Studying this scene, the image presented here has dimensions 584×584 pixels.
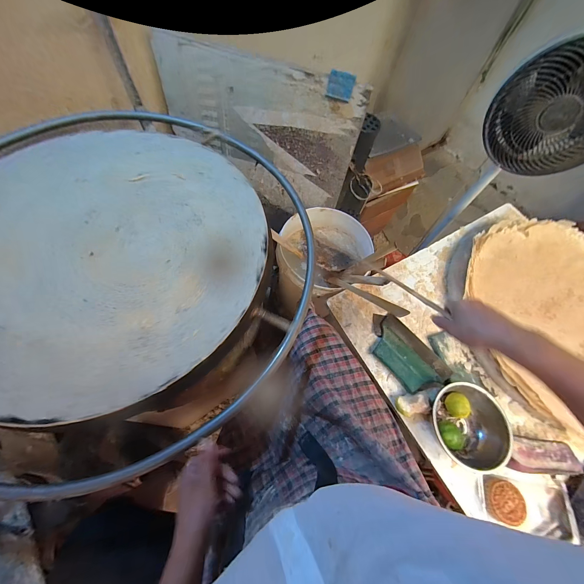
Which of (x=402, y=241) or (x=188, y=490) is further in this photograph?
(x=402, y=241)

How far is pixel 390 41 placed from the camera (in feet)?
3.50

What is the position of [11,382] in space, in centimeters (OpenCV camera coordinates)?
(-42.2, 13.6, 39.2)

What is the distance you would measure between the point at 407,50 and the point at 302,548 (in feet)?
7.79

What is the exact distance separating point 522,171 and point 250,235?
77.6cm

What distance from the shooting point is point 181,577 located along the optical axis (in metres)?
0.31

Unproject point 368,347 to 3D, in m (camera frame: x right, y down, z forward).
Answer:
(0.192, 0.139, 0.653)

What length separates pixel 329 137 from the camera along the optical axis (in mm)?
772

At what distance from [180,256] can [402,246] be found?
4.667 ft

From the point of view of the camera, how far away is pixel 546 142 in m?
0.67

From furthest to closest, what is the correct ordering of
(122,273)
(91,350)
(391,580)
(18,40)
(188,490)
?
(18,40), (122,273), (91,350), (188,490), (391,580)

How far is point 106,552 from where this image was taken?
21.74 inches

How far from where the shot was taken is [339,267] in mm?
829

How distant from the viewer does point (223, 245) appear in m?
0.52

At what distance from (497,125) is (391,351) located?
0.66 m

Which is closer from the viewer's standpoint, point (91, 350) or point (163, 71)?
point (91, 350)

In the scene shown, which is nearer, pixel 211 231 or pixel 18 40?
pixel 211 231

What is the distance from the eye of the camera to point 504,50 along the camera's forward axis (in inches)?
60.18

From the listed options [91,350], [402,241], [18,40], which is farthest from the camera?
[402,241]

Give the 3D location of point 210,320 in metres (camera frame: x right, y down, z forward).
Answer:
(-0.141, 0.049, 0.454)

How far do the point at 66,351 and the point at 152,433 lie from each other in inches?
30.56

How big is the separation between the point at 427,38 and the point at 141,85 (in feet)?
5.77

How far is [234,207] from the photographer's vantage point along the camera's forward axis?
567mm
